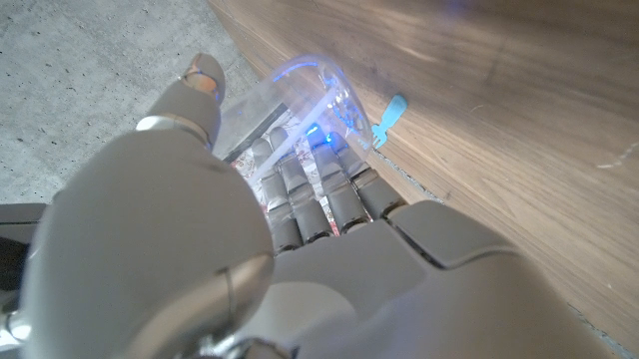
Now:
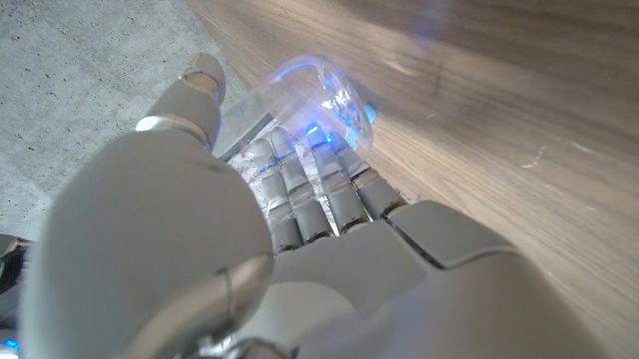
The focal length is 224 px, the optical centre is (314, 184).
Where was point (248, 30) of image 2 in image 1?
[264, 18]
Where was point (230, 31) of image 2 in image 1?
[244, 20]
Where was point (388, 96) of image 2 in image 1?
[425, 85]
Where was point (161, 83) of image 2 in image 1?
[175, 76]
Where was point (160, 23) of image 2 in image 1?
[173, 15]
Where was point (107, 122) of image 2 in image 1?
[124, 116]
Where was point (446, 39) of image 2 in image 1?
[515, 14]
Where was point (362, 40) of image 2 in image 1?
[400, 22]
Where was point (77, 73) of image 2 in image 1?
[95, 67]
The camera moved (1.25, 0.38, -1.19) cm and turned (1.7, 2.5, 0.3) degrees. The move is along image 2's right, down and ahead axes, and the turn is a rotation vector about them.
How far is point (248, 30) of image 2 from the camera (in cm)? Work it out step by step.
Match in image 1: (264, 18)
Lens distortion: small, but non-square pixels can throw off triangulation
Depth ~ 34.2 cm
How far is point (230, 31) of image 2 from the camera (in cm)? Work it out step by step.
Match in image 1: (244, 20)
Lens distortion: small, but non-square pixels can throw off triangulation
Depth ~ 44.0 cm
